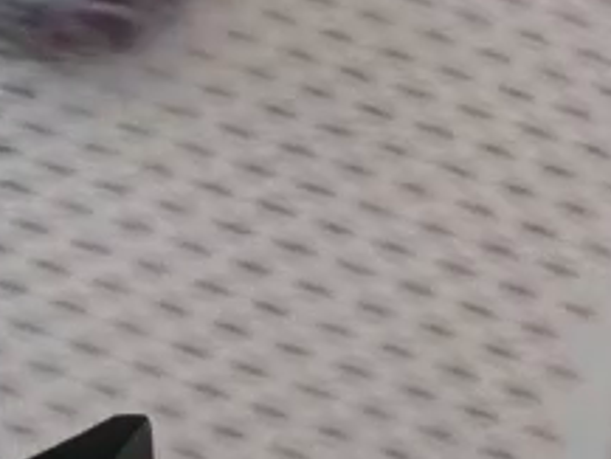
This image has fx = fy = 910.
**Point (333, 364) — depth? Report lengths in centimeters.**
around 22.4 centimeters

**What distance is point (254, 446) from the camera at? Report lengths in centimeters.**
around 22.0 centimeters

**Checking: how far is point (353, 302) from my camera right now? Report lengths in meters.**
around 0.227 meters

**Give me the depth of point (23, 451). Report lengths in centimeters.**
around 22.2 centimeters

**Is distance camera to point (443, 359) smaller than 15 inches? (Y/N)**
Y

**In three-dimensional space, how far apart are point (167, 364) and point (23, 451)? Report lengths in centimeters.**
around 4.1 centimeters

